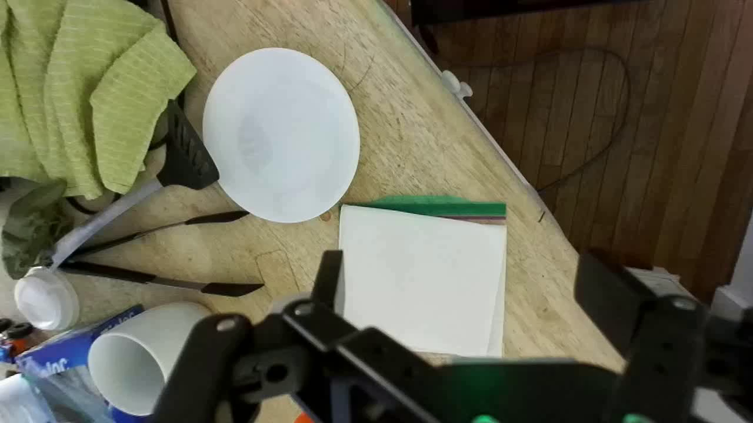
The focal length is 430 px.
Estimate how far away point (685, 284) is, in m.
1.250
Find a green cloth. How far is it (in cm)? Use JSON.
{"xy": [87, 87], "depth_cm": 44.4}
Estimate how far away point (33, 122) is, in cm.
47.2
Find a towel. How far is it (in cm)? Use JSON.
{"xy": [423, 276], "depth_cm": 43.5}
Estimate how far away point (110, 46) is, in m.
0.428
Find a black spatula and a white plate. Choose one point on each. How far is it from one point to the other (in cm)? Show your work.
Black spatula: at (182, 155), depth: about 46.3 cm
White plate: at (281, 134), depth: about 43.9 cm
Difference in the image plane: about 11.3 cm
Depth difference = 46.3 - 43.9 = 2.4 cm
Total distance = sqrt(difference in the image plane^2 + depth difference^2) = sqrt(11.3^2 + 2.4^2) = 11.6 cm
